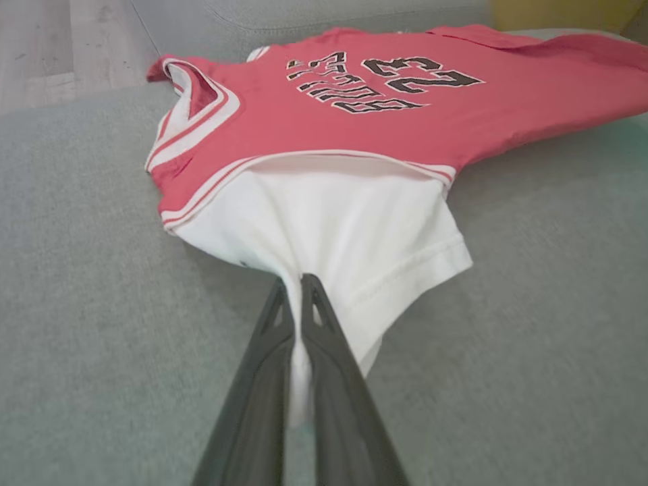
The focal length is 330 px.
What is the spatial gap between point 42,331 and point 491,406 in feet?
0.714

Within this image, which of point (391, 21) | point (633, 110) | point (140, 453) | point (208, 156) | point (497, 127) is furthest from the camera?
point (391, 21)

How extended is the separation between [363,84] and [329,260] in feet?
0.703

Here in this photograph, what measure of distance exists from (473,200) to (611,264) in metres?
0.095

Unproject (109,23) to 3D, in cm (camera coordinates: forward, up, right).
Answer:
(104.3, 73.7, -71.5)

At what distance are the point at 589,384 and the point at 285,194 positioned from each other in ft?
0.603

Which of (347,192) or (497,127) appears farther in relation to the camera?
(497,127)

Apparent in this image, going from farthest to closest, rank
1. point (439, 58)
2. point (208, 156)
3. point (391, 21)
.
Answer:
point (391, 21) > point (439, 58) > point (208, 156)

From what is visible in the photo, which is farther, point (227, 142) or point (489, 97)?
point (489, 97)

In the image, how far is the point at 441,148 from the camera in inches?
8.52

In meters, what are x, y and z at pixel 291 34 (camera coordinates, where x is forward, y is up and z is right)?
(0.462, 0.289, -0.046)

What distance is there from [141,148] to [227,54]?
31.4cm

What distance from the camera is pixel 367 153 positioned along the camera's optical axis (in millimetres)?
189

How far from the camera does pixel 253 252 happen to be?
12.1 cm

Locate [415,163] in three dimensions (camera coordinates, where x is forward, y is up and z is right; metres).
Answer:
(0.200, 0.047, 0.053)

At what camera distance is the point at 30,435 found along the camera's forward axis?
119mm

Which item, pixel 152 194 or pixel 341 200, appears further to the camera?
pixel 152 194

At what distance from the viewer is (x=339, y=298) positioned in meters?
0.118

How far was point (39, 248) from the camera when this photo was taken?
0.546ft

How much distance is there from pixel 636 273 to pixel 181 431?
0.921 ft

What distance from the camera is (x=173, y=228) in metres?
0.158

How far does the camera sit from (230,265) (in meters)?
0.175

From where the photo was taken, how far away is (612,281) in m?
0.212
